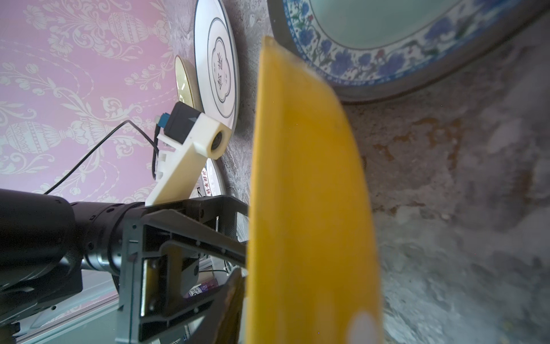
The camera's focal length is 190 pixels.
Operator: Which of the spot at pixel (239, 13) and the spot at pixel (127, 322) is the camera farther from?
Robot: the spot at pixel (239, 13)
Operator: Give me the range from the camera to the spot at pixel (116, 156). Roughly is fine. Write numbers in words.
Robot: sixty-three centimetres
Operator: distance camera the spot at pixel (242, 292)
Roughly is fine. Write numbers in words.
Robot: nine centimetres
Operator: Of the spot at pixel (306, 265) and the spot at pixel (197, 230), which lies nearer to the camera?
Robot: the spot at pixel (306, 265)
